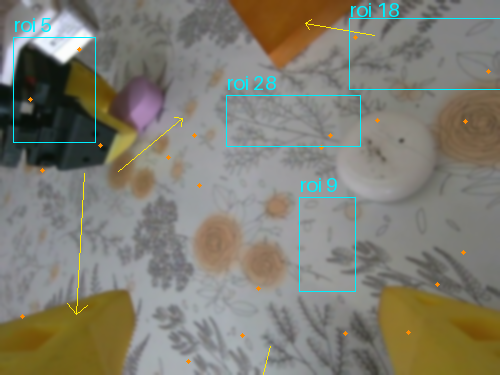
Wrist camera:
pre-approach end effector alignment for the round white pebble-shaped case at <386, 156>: right 6.7 centimeters, up 2.1 centimeters
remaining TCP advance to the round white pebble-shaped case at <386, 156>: 7.5 centimeters
